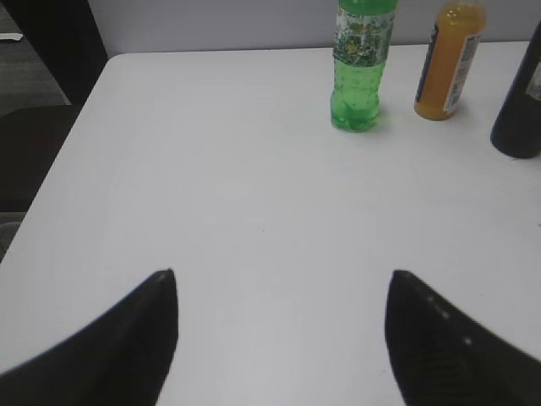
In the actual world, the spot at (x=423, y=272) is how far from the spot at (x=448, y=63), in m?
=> Roughly 0.247 m.
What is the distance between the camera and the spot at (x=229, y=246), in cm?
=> Roughly 41.7 cm from the viewpoint.
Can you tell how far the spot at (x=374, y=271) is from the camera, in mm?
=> The spot at (x=374, y=271) sits about 388 mm away.
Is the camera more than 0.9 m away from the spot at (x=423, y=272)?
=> No.
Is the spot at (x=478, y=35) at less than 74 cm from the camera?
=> Yes.
